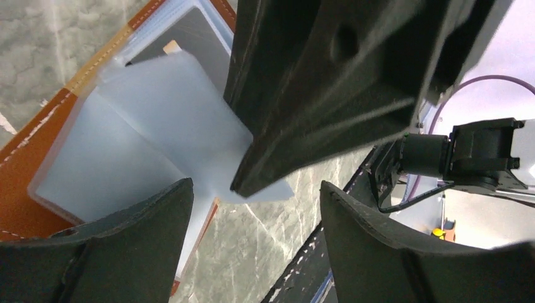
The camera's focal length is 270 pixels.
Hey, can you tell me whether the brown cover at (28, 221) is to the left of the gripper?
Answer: Yes
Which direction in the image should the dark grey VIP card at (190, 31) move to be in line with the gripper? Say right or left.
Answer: right
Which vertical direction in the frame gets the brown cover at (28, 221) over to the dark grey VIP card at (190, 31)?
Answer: up
